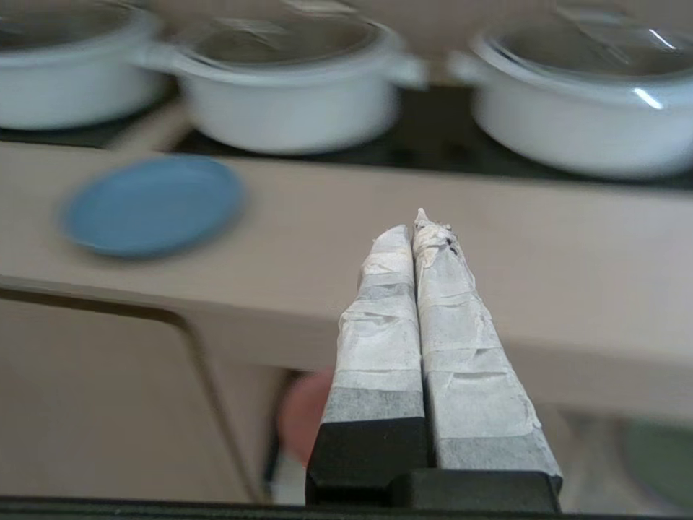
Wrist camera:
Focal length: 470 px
> Is the plate located at (x=153, y=205) located more distant from the camera compared to point (x=198, y=276)?
a. No
b. Yes
b.
> Please report the distance between the lens and point (x=175, y=377).
a. 54.0 cm
b. 115.4 cm
c. 25.3 cm
a.
> What's the camera depth reading for point (x=25, y=399)?
a. 35.8 cm
b. 66.6 cm
b.
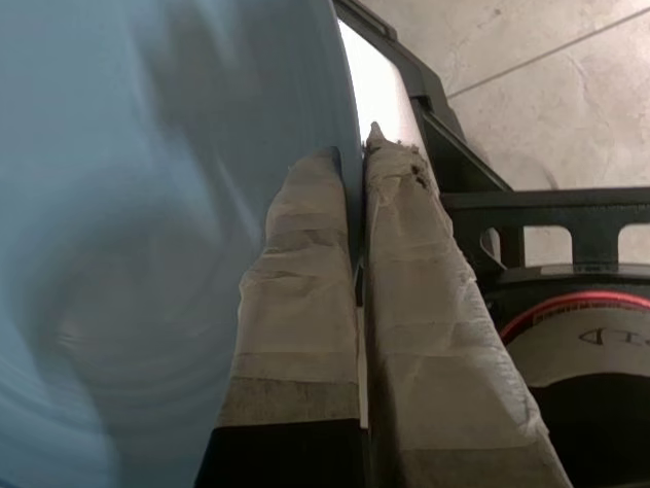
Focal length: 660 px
> Is point (x=11, y=122) located more distant from the camera compared to point (x=267, y=155)?
a. Yes
b. No
a.
> Please report the distance between the lens and point (x=47, y=298).
a. 33.0 cm
b. 21.1 cm
b.
> What's the camera depth reading for point (x=158, y=75)?
a. 17.4 cm
b. 8.6 cm
c. 2.1 cm
d. 4.2 cm
a.
